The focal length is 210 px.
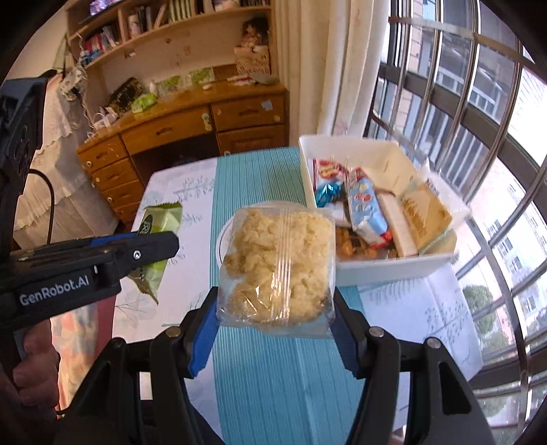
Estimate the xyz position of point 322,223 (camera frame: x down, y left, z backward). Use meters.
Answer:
(-0.007, -0.027, -0.117)

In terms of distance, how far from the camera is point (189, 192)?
0.457m

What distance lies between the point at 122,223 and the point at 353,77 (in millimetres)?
1600

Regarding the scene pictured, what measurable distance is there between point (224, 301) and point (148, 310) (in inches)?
11.17

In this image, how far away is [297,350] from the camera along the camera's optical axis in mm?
255

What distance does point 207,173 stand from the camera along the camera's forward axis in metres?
0.495

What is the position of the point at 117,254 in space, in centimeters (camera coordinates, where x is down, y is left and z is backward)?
(1.0, 8.5, -8.9)

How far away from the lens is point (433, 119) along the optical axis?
357mm

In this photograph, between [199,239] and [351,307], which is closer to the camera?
[351,307]

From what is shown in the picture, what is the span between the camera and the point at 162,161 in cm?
121.1

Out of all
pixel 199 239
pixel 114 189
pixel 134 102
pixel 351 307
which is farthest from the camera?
pixel 114 189

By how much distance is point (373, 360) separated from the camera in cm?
6.0

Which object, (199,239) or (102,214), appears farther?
(102,214)

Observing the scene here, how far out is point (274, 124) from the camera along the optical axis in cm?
89.6

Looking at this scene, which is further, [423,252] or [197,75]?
[197,75]

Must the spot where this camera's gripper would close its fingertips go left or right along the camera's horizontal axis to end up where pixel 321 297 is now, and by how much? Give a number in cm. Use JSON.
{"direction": "right", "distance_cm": 2.2}

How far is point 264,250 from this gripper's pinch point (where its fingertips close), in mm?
36

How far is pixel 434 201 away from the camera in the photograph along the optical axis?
273 millimetres

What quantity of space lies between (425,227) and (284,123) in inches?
32.93

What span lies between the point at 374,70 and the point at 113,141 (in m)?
1.148

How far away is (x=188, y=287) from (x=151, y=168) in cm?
111.6

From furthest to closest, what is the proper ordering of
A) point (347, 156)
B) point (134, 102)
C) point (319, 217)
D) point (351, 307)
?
1. point (134, 102)
2. point (347, 156)
3. point (351, 307)
4. point (319, 217)

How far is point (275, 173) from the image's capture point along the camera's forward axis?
478 millimetres

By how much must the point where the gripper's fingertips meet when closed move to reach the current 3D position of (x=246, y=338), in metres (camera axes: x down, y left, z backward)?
(0.109, 0.041, -0.139)

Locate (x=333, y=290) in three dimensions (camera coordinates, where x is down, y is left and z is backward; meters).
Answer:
(0.028, -0.030, -0.101)

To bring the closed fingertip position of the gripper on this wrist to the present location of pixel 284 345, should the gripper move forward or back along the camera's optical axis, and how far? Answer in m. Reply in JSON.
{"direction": "forward", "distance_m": 0.132}

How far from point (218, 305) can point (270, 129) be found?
0.985 m
